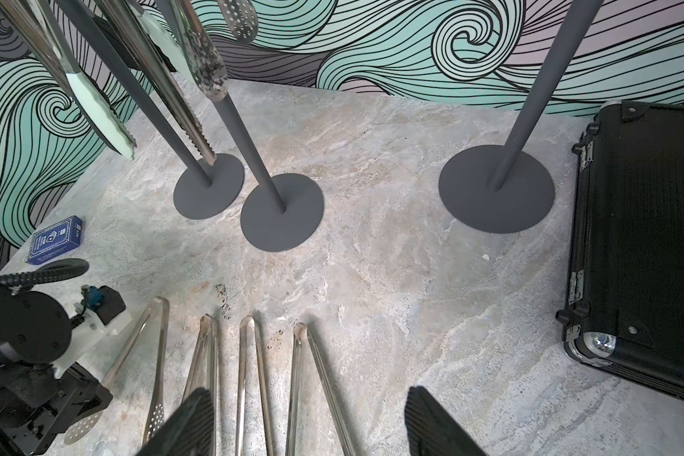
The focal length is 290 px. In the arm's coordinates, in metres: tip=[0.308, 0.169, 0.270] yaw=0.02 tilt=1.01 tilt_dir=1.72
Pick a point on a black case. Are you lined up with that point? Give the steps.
Black case: pixel (638, 234)
Spot straight below the gripper: (353, 416)
Offset right in the image ≈ 0.303 m
Offset up in the image ≈ 0.150 m
Image right, in the arm's axes = (cos(yaw), sin(yaw)) = (cos(0.02), sin(0.02)) = (1.000, 0.020)
Image up, in the arm's axes = (-sin(yaw), cos(yaw)) = (-0.020, 1.000)
Move = offset right · image right + offset up · image up = 0.303 · (1.000, 0.020) + 0.150 · (-0.020, 1.000) = (0.300, 0.156) m
New position = tip + move = (0.308, 0.169) + (0.300, 0.156) = (0.608, 0.325) m
Distance to move = √(0.300² + 0.156²) = 0.338 m
Lined up (within 0.02 m)? 0.338 ≥ 0.02, so no
